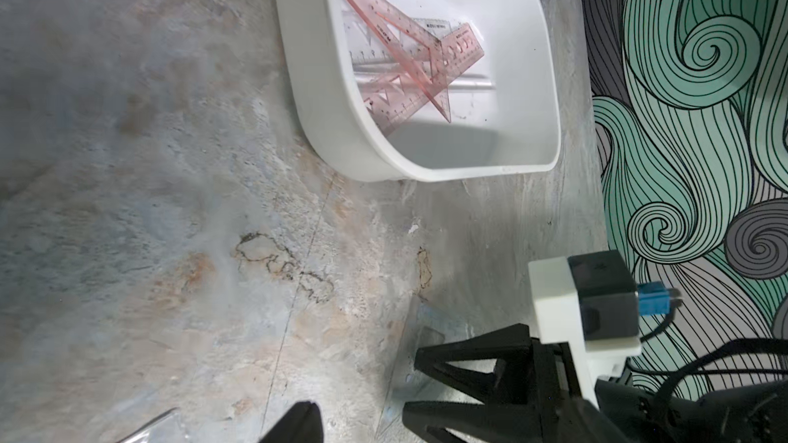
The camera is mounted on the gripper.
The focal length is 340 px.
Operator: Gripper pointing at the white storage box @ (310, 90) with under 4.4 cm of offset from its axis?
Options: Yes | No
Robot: No
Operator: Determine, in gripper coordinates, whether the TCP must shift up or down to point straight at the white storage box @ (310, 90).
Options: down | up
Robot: up
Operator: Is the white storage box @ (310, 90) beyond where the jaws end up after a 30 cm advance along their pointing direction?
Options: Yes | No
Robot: No
